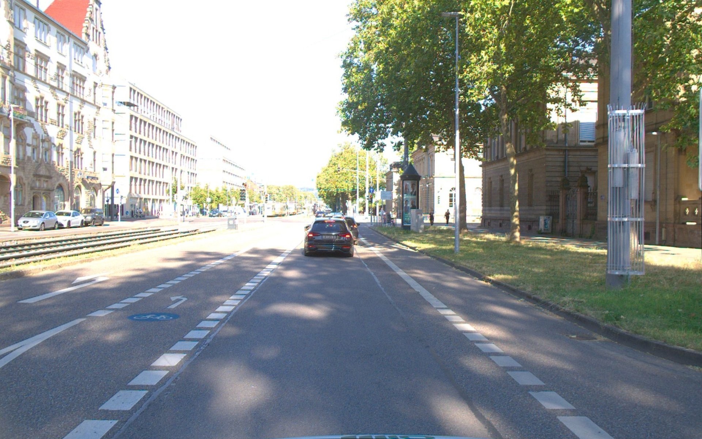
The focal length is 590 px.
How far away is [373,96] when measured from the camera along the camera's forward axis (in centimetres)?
3310

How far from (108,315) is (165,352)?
278 cm

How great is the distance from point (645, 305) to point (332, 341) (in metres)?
5.01

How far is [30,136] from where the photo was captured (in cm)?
5214

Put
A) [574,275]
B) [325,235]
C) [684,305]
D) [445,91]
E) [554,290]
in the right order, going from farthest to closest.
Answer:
[445,91] > [325,235] > [574,275] > [554,290] > [684,305]

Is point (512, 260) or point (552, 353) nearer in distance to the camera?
point (552, 353)

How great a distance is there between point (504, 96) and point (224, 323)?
2847 cm

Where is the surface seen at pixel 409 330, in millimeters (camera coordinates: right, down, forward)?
(724, 1510, 8156)

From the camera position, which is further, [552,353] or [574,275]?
[574,275]

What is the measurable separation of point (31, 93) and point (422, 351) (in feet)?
182

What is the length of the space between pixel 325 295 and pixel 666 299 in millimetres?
5924

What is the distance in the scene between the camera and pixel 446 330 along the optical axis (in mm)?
8243

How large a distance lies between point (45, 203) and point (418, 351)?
5709 cm

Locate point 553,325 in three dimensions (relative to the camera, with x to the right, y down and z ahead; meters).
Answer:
(2.94, 1.56, 8.84)

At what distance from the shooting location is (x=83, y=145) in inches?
2493

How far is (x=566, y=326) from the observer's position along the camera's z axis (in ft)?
28.9

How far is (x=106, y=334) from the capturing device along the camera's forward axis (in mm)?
7567

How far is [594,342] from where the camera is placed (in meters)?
7.65

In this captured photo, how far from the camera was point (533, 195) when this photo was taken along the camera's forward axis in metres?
41.4

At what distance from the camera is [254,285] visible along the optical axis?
12.9 metres

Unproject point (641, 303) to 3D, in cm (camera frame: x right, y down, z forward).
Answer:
(439, 128, 910)

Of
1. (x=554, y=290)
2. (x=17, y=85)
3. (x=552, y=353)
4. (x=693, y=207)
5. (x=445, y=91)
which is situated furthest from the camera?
(x=17, y=85)

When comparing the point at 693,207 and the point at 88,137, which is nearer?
the point at 693,207
